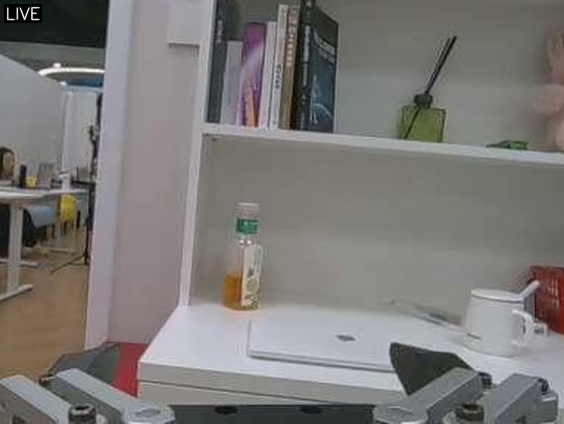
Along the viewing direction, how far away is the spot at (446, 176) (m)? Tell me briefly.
1.29 metres or so.
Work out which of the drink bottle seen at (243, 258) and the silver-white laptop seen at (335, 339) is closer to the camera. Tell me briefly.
The silver-white laptop, I think.
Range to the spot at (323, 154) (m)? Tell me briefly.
It's 1.28 metres away.
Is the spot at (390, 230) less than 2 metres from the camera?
Yes
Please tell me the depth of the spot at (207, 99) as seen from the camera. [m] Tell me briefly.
1.07 metres or so.
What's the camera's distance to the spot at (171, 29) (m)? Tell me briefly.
1.27 metres.
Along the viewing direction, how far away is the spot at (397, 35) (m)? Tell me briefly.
The depth is 1.27 metres.
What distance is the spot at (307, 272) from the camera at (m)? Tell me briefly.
Depth: 1.30 metres.
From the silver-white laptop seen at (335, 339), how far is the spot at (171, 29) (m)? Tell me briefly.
Looks like 0.77 metres.
